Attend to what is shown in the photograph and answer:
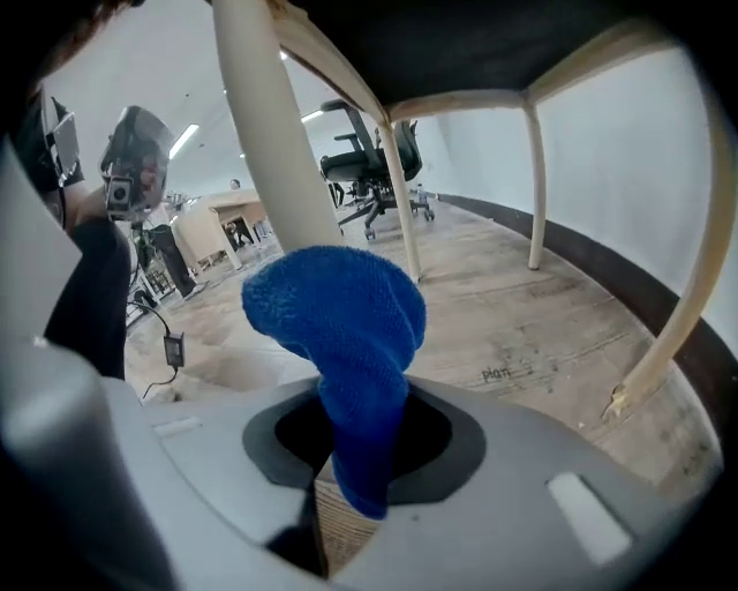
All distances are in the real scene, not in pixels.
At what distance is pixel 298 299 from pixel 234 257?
6.239 ft

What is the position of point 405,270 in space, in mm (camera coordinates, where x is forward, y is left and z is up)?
(509, -109, 51)

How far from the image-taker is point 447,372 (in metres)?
0.212

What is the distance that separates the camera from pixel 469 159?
0.728 metres

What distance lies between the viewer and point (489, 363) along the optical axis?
0.200 meters

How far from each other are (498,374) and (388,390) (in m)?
0.207

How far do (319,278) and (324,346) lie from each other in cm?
2.7

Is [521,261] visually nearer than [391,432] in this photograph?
No

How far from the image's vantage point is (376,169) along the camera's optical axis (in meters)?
0.852

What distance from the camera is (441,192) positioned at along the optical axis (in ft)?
4.630

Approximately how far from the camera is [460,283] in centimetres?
37.6

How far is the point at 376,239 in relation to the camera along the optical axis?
89.4 centimetres

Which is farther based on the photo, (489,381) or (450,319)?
(450,319)

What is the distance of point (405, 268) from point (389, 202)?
0.752 metres

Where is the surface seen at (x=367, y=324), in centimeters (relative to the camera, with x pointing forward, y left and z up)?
(6.9, 0.1, -1.5)

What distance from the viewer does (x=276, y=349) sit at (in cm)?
34.9

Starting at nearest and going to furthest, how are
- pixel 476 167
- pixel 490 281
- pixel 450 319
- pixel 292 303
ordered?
pixel 292 303
pixel 450 319
pixel 490 281
pixel 476 167

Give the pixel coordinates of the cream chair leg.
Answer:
(265, 137)
